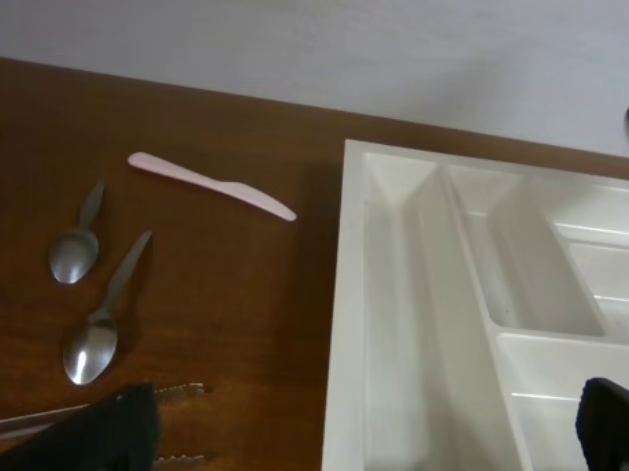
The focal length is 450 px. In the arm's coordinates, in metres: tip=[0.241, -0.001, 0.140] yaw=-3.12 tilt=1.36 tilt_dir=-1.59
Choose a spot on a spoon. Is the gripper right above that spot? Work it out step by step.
Spoon: pixel (88, 353)
Where the gripper would land: below the image
Gap right in the image ≈ -0.138 m
Gap up in the image ≈ 0.104 m
Image right, in the arm's axes = (cos(yaw), sin(yaw)) = (cos(-3.12), sin(-3.12)) = (-1.000, -0.022)
Image up, in the arm's axes = (-sin(yaw), cos(yaw)) = (0.022, -1.000)
Move = gap right * image right + gap up * image up = -0.138 * (-1.000, -0.022) + 0.104 * (0.022, -1.000) = (0.140, -0.101) m
Goal = tip + move = (0.241, -0.001) + (0.140, -0.101) = (0.381, -0.102) m
Distance to move = sqrt(0.140^2 + (-0.101)^2) = 0.173 m
Lined up (within 0.02 m)? 0.173 >= 0.02, so no
